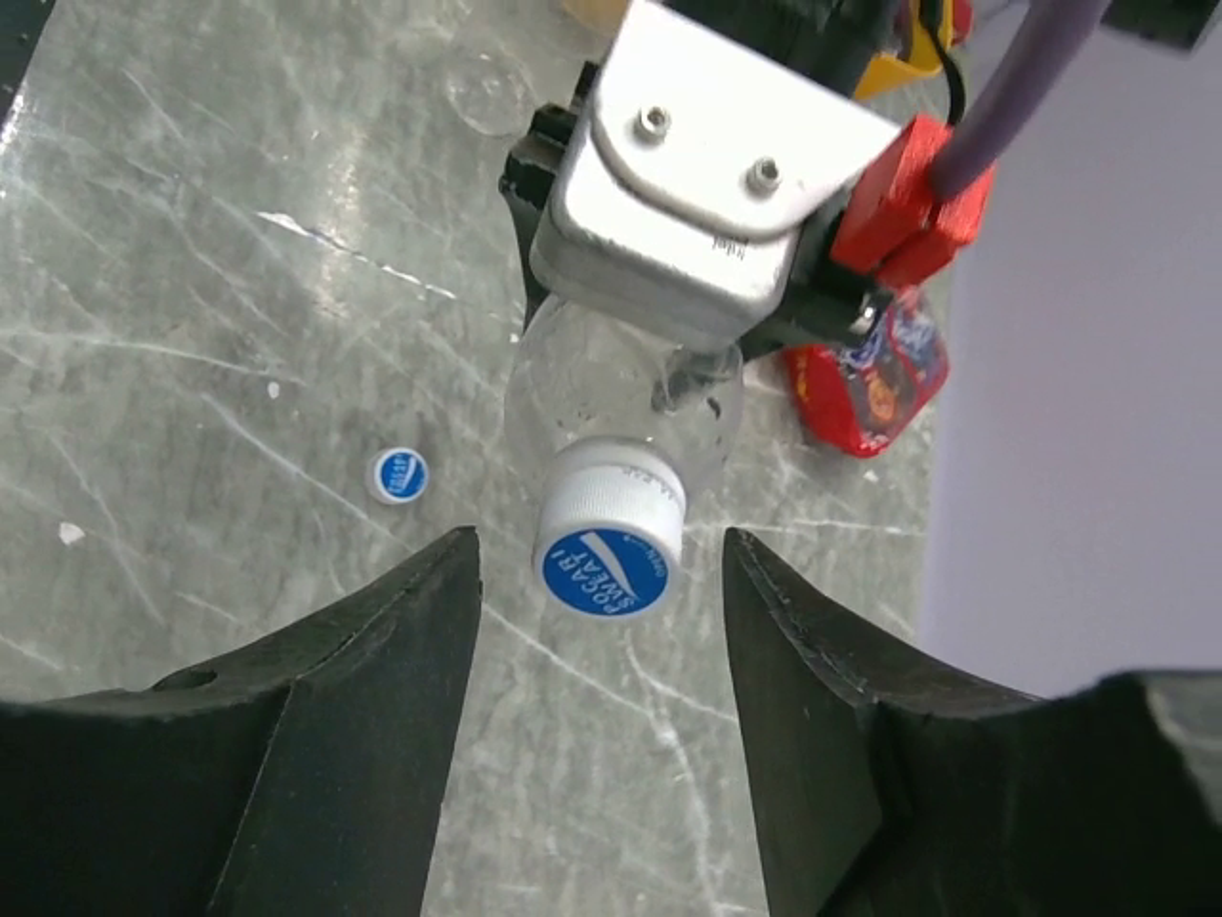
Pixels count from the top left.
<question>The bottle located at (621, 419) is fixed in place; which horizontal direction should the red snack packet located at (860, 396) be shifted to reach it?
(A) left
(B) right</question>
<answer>(A)</answer>
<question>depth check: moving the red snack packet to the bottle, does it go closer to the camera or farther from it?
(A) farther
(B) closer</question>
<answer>(B)</answer>
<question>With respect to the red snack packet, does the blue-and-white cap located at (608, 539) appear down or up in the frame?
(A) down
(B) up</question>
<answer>(A)</answer>
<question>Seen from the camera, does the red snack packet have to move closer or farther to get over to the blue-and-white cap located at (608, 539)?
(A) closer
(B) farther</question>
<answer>(A)</answer>
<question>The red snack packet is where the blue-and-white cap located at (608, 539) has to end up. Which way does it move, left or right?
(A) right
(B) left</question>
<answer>(A)</answer>
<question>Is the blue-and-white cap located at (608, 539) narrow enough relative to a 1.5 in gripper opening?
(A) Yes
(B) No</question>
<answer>(A)</answer>
